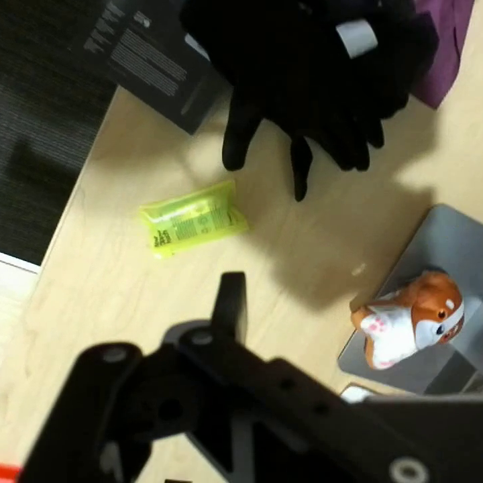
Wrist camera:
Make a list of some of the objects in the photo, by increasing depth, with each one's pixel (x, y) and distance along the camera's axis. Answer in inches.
- black glove: [288, 66]; 16.6 in
- dark gray printed box: [142, 46]; 16.8 in
- purple fabric pouch: [451, 18]; 18.2 in
- yellow plastic packet: [210, 213]; 18.7 in
- brown and white dog figurine: [429, 310]; 20.4 in

